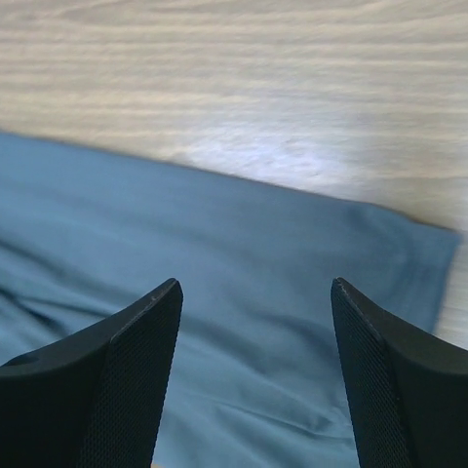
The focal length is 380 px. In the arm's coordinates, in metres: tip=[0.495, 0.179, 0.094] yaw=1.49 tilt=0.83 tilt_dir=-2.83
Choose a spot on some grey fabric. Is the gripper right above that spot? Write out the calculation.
Grey fabric: at (68, 231)
Going straight down, the gripper lands at: (310, 256)
Offset right in the picture ≈ -0.184 m
Offset up in the picture ≈ 0.008 m
Picture right, in the arm's axes = (cos(yaw), sin(yaw)) = (cos(1.49), sin(1.49)) = (0.081, 0.997)
Picture up, in the arm's axes = (-sin(yaw), cos(yaw)) = (-0.997, 0.081)
Move = offset right * picture right + offset up * picture up = -0.184 * (0.081, 0.997) + 0.008 * (-0.997, 0.081) = (-0.023, -0.183) m
Goal = tip + move = (0.495, 0.179) + (-0.023, -0.183) = (0.472, -0.004) m
Distance to move = sqrt((-0.023)^2 + (-0.183)^2) = 0.184 m
Lined up (within 0.02 m)? 0.184 >= 0.02, so no
